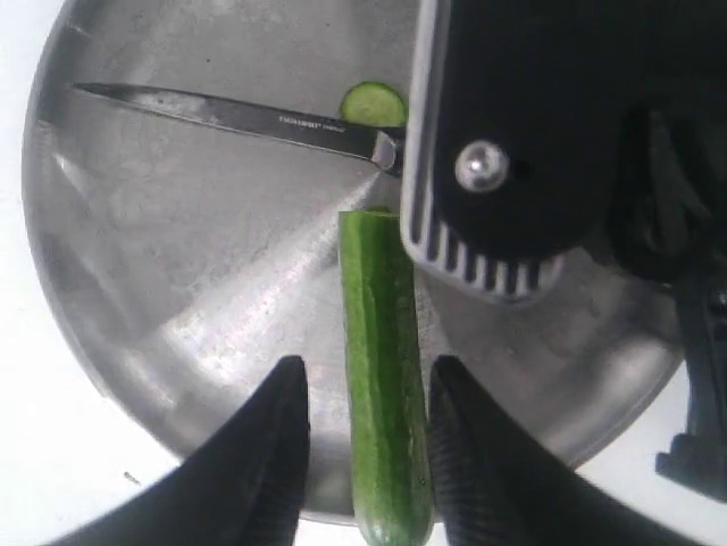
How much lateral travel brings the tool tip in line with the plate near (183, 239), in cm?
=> Roughly 7.2 cm to the left.
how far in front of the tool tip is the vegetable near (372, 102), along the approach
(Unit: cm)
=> That'd be 12.1 cm.
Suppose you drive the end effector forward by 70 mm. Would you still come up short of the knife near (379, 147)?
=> Yes.
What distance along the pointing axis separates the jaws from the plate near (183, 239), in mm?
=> It's 108 mm.
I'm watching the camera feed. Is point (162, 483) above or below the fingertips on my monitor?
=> Point (162, 483) appears below the fingertips in the image.
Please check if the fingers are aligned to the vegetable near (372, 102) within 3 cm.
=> No.
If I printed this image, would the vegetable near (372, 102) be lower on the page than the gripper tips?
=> No.
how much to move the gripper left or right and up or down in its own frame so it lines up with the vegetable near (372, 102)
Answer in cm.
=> Go 0.2 cm to the right and 4.8 cm up.
